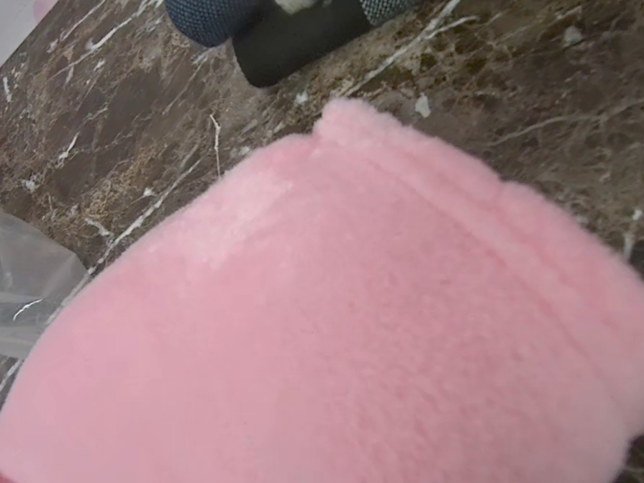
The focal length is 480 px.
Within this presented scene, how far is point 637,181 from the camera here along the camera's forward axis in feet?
0.565

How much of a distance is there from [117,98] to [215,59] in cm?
9.9

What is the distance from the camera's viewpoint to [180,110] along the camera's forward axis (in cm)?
34.1

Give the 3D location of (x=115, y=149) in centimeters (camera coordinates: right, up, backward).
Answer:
(-14.7, 6.0, -37.2)

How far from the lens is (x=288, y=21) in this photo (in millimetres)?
264

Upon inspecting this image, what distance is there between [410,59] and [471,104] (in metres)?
0.045

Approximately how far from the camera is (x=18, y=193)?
436mm

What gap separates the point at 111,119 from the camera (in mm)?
386

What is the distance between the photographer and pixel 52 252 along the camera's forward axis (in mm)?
370

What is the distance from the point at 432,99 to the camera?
9.19 inches

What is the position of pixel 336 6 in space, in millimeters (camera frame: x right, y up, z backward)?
(9, 110, -256)

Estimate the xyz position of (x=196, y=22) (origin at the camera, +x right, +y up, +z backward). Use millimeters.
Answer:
(-60, 99, -253)

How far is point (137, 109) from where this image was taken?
371mm

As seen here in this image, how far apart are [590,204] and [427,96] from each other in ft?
0.304

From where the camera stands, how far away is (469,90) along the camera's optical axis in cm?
22.3

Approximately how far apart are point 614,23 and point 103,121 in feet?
1.132
